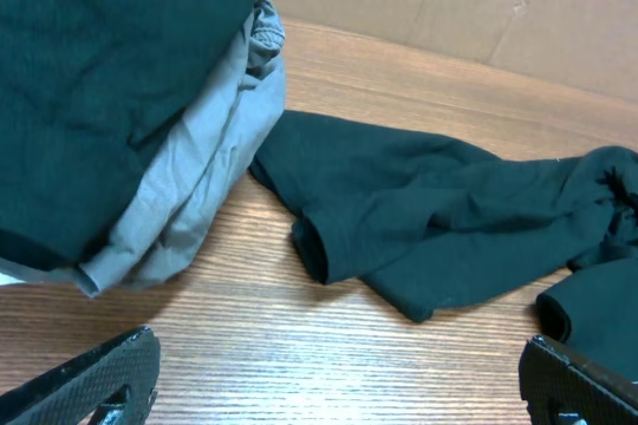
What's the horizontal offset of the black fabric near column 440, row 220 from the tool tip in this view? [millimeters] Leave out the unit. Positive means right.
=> 79
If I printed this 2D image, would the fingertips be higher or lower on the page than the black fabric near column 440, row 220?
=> lower
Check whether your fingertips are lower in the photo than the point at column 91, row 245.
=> yes
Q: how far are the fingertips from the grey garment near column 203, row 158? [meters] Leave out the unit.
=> 0.130
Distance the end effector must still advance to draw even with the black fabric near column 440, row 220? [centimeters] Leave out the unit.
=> 20.5
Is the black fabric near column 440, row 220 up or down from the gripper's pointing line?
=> down
